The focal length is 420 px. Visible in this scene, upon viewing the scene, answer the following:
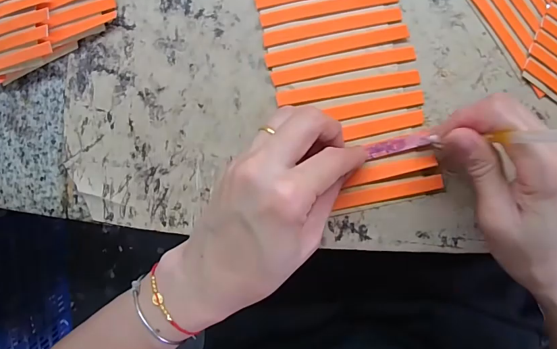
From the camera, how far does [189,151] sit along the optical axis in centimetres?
27.6

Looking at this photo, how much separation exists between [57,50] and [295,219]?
0.222 m

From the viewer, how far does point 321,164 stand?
0.214 meters

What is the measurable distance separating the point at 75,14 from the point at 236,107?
0.145 metres

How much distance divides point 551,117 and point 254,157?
0.212 meters

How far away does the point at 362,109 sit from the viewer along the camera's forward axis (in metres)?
0.260

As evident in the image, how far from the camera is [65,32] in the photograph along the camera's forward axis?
26.7cm

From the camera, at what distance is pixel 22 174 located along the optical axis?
0.957 ft

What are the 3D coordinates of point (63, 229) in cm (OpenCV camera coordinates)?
(-55.6, 14.7, 96.3)

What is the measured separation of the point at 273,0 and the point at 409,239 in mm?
184

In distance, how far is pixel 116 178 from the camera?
283mm

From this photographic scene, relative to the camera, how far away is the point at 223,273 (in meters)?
0.211

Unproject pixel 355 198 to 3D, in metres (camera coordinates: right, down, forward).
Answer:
(0.049, 0.016, 0.264)

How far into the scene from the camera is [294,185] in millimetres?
196

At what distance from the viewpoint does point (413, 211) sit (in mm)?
264

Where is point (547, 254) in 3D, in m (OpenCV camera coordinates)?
(0.136, 0.044, 0.179)

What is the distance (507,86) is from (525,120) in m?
0.095
